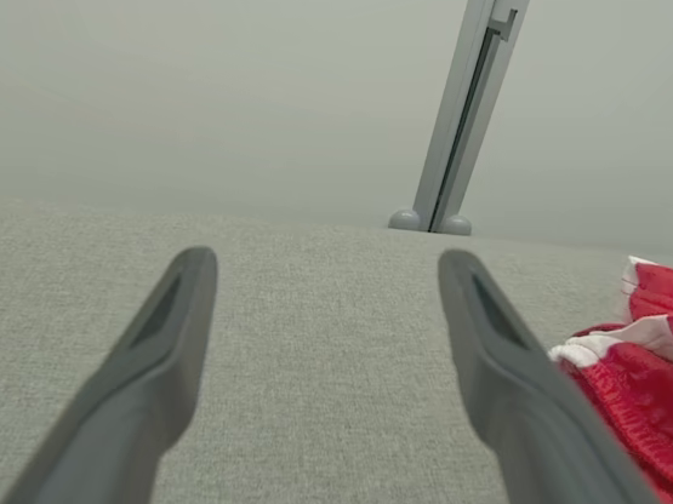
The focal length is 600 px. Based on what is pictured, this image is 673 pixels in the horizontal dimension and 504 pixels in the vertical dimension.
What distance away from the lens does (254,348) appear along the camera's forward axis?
29.7cm

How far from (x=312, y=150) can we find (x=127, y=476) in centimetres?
65.1

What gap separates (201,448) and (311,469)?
45mm

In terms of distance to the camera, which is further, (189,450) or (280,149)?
(280,149)

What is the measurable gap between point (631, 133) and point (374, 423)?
620 millimetres

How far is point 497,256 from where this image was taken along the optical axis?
0.422 m

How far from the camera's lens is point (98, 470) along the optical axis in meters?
0.066

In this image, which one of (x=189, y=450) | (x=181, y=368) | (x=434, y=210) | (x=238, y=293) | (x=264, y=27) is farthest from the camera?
(x=434, y=210)

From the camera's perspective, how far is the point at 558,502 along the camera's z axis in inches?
2.54

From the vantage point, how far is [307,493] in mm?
233

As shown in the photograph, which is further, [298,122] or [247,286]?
[298,122]

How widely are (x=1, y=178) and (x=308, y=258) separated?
0.498 metres

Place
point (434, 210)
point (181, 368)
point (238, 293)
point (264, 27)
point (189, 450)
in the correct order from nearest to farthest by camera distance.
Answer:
point (181, 368) → point (189, 450) → point (238, 293) → point (264, 27) → point (434, 210)

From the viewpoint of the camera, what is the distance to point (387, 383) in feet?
0.952

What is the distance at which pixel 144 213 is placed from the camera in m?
0.405

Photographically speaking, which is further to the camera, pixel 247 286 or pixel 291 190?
pixel 291 190

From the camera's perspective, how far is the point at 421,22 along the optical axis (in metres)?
0.637

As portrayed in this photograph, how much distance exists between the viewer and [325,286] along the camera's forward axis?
13.89 inches

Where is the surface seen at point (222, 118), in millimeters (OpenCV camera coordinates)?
(-130, -153, 675)

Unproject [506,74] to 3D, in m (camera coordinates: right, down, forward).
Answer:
(0.197, -0.206, 0.678)

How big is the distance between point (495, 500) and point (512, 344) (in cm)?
18.9

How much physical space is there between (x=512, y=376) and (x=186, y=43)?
2.064ft

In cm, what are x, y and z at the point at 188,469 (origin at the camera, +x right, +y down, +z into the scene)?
(-5.7, 8.5, 23.4)
